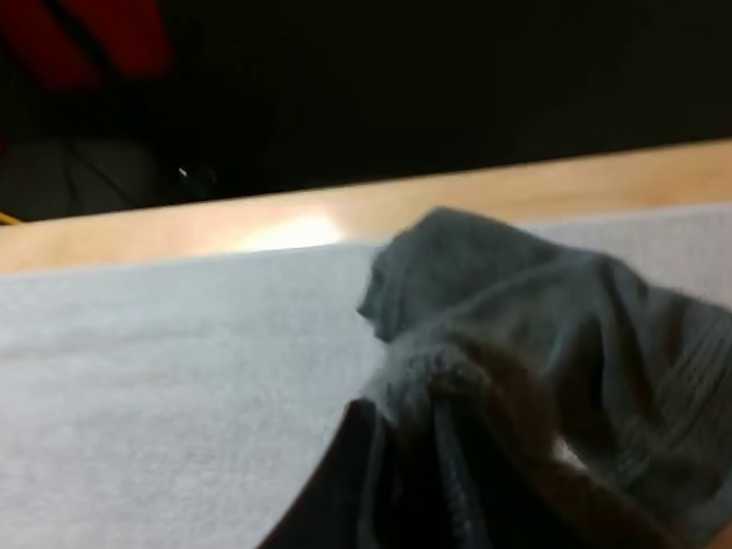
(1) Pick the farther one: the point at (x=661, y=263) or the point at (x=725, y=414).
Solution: the point at (x=661, y=263)
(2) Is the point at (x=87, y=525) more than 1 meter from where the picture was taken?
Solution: nope
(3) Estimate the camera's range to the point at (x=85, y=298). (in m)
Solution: 0.685 meters
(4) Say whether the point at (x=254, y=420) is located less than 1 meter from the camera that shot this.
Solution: yep
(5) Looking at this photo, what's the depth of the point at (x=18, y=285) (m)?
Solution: 0.730 meters
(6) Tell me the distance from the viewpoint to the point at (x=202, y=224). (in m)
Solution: 0.685 meters
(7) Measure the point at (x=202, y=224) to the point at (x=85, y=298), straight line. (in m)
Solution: 0.121 meters
